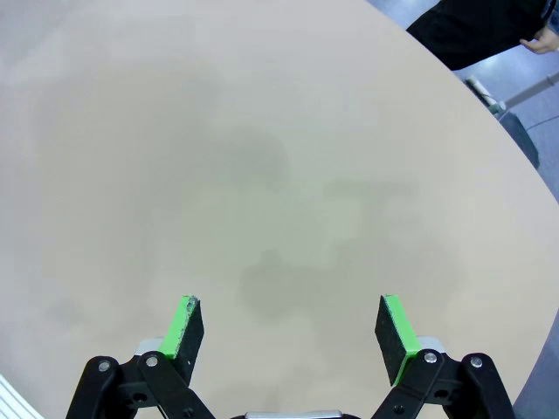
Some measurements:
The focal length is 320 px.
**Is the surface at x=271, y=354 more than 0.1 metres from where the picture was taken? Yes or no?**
Yes.

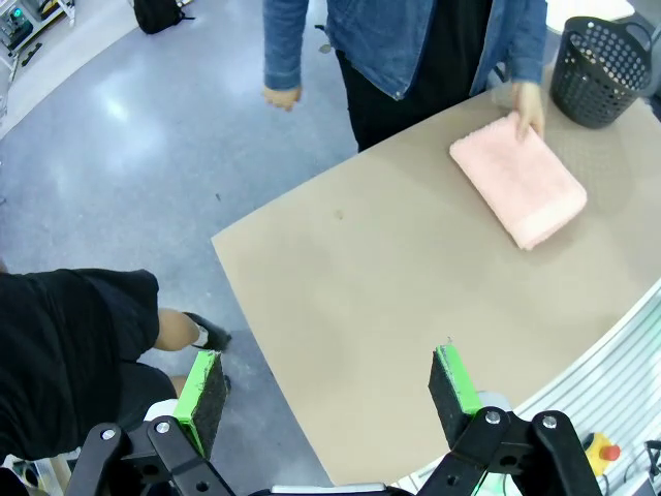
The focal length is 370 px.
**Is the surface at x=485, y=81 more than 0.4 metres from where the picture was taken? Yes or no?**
Yes.

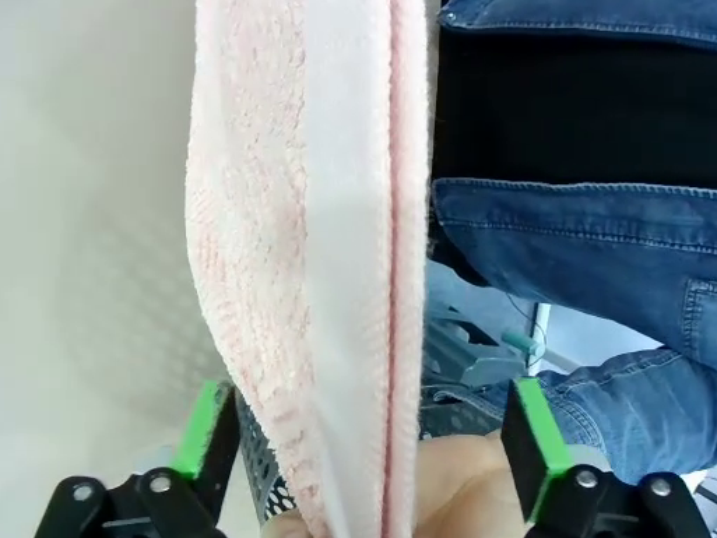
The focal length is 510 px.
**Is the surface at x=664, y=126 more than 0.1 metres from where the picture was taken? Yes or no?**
Yes.

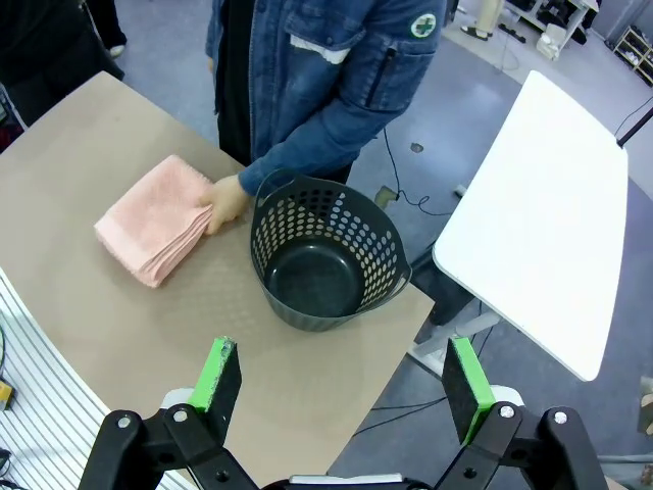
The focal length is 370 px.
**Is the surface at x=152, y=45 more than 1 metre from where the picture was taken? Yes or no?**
Yes.

